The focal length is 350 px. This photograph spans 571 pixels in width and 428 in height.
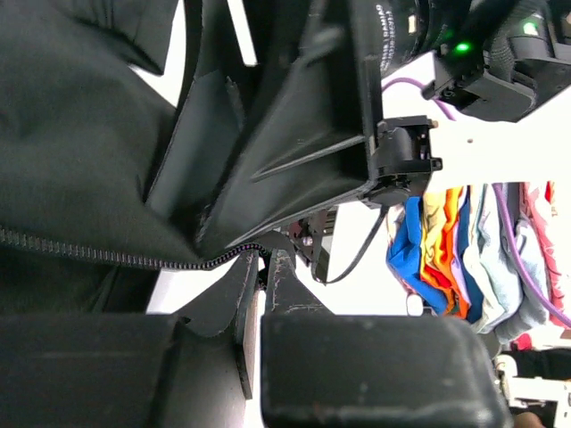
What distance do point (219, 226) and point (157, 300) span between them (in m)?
0.147

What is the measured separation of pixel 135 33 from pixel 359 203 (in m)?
0.422

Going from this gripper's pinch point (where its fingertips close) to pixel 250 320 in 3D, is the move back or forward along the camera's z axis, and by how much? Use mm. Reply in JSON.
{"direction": "back", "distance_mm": 50}

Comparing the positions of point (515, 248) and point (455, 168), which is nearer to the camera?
point (455, 168)

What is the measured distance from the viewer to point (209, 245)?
0.133m

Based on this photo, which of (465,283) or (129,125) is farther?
(465,283)

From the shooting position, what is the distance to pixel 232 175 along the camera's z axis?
0.418ft

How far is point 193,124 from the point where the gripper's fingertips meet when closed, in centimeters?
7.2

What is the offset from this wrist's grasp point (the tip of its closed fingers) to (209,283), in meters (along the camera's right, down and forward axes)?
(-0.053, 0.038, 0.145)

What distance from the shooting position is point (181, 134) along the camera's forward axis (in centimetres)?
16.3

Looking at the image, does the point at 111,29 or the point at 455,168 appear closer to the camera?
the point at 111,29

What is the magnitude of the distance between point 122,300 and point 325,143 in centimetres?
17.1

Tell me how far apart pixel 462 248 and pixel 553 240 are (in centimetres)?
12.7

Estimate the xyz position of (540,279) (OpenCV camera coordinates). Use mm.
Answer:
(435, 103, 576)

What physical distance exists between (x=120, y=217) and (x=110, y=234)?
0.43 inches

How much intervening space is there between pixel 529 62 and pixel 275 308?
21.0 centimetres

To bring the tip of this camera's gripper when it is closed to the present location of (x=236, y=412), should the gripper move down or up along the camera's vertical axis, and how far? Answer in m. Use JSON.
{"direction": "down", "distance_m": 0.027}

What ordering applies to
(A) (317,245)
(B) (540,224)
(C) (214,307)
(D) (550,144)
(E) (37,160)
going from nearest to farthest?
(C) (214,307) → (E) (37,160) → (D) (550,144) → (A) (317,245) → (B) (540,224)

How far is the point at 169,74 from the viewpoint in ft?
0.939

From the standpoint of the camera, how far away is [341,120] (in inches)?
5.73

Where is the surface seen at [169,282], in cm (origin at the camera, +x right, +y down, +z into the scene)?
(-8.2, 4.8, 26.2)

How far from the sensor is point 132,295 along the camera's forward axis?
0.235m

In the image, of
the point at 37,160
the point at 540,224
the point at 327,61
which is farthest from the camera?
the point at 540,224

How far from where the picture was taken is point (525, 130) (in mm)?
331

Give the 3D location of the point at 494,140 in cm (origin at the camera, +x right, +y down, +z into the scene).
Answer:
(20.8, -7.4, 33.4)

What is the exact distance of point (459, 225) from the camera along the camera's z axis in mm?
612

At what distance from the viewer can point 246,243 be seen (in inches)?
5.89
